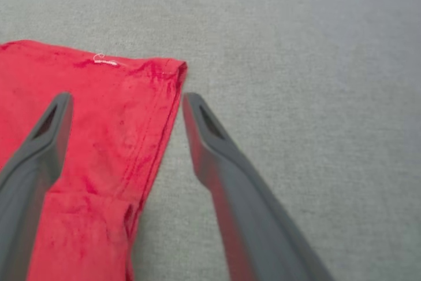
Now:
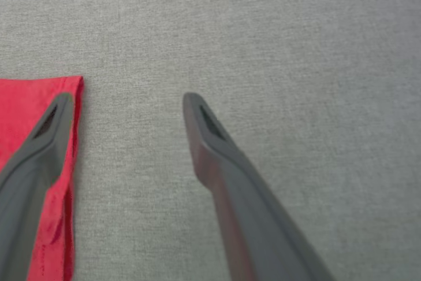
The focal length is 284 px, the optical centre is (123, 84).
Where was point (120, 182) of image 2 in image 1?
[207, 263]
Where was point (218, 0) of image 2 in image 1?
[308, 91]
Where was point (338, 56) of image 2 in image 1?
out of view
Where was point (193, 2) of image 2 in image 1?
[283, 88]
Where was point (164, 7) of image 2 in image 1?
[254, 87]
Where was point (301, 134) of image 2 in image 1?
[407, 240]
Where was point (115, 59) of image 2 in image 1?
hidden
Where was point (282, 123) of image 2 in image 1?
[387, 225]
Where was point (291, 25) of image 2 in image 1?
[385, 126]
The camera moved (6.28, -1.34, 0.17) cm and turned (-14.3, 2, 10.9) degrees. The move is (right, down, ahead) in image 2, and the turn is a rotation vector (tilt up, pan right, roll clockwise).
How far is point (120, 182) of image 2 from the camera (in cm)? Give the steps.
Match in image 1: (207, 263)
Lens distortion: small
With the camera's turn undone = (207, 263) rotated by (14.3, -2, -10.9) degrees = (210, 160)
Disparity in x = 210 - 120 = 90 px
Pixels from centre = 210 - 123 = 87 px
Depth = (focal length * move right - pixels from centre * move ahead) / disparity = (284 * 6.28 - 87 * 0.17) / 90 = (1783.52 - 14.79) / 90 = 1768.73 / 90 = 19.7 cm
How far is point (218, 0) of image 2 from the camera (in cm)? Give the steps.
Match in image 1: (308, 91)
Lens distortion: small
With the camera's turn undone = (308, 91) rotated by (14.3, -2, -10.9) degrees = (293, -15)
Disparity in x = 293 - 218 = 75 px
Pixels from centre = 293 - 123 = 170 px
Depth = (focal length * move right - pixels from centre * move ahead) / disparity = (284 * 6.28 - 170 * 0.17) / 75 = (1783.52 - 28.9) / 75 = 1754.62 / 75 = 23.4 cm
